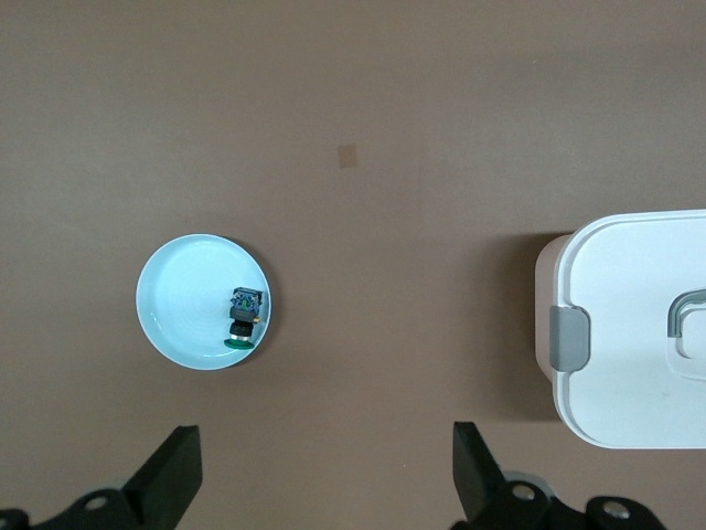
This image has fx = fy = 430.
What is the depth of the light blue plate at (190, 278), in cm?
59.3
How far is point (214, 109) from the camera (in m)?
0.563
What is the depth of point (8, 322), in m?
0.607
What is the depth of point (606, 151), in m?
0.541
